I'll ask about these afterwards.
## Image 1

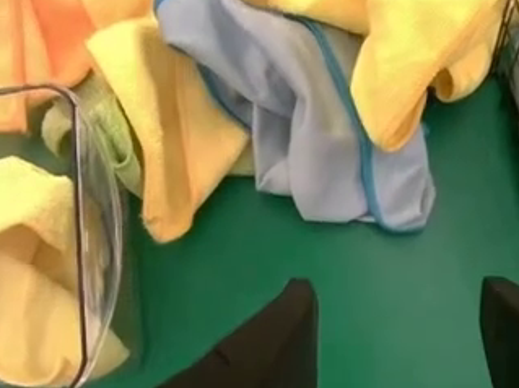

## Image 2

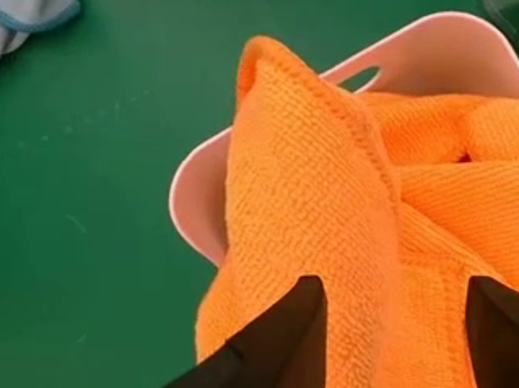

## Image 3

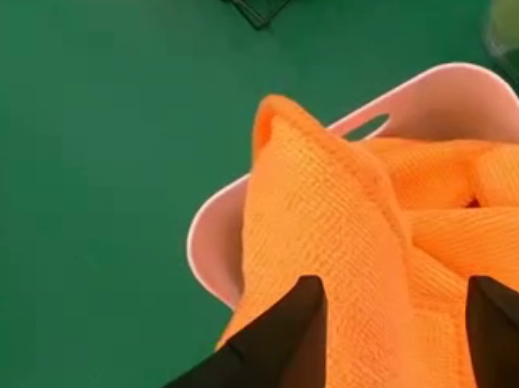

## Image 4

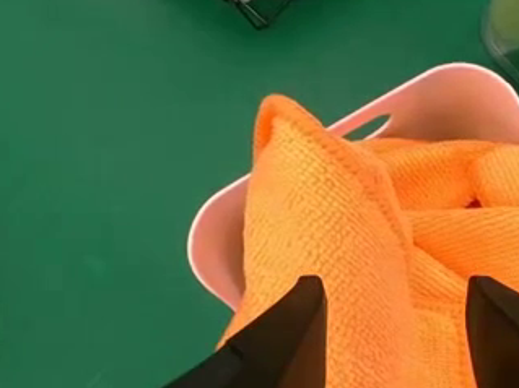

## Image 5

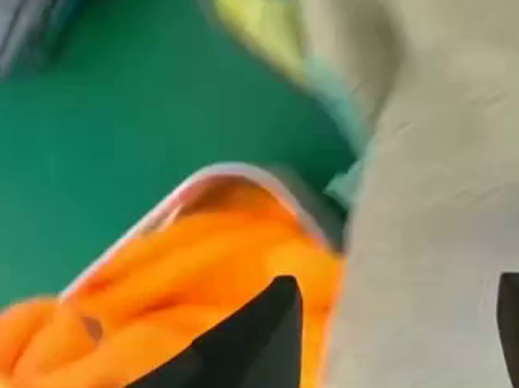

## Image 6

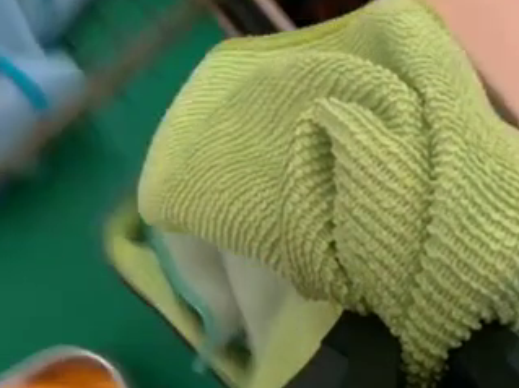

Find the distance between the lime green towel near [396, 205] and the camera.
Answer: About 8.4 centimeters.
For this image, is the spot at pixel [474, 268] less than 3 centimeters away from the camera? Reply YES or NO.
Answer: NO
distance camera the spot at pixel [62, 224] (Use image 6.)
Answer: 36.5 centimeters.
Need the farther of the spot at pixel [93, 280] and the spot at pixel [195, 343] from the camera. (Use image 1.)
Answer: The spot at pixel [195, 343] is deeper.
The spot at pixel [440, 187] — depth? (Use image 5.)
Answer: 14.7 centimeters from the camera.
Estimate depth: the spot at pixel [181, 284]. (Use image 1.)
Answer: About 35.4 centimeters.
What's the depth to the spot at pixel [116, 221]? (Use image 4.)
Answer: The camera is 29.9 centimeters from the spot at pixel [116, 221].
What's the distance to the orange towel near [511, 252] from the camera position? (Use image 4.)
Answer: Close to 16.0 centimeters.
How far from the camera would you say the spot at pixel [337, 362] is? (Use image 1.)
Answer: 32.4 centimeters or so.
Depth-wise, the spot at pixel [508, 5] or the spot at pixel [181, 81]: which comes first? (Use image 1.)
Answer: That would be the spot at pixel [508, 5].
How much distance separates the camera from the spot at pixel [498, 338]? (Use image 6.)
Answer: Maybe 7.1 centimeters.
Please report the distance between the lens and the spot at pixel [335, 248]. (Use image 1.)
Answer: I'd say 34.6 centimeters.
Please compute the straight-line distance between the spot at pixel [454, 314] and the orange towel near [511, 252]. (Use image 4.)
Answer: Roughly 2.8 centimeters in a straight line.
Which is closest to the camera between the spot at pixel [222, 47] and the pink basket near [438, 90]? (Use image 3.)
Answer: It looks like the pink basket near [438, 90] is nearer.
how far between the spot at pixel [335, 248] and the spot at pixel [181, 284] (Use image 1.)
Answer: I get 10.3 centimeters.
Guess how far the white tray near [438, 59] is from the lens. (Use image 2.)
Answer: About 20.3 centimeters.
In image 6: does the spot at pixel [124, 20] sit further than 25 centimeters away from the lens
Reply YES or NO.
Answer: YES
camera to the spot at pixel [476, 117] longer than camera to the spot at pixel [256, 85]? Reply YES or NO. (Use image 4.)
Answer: NO
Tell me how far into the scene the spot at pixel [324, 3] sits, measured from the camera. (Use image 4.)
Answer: Looks like 29.7 centimeters.
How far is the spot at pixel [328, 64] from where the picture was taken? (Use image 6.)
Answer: Looks like 10.1 centimeters.
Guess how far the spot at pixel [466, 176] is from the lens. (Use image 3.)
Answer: Maybe 18.9 centimeters.
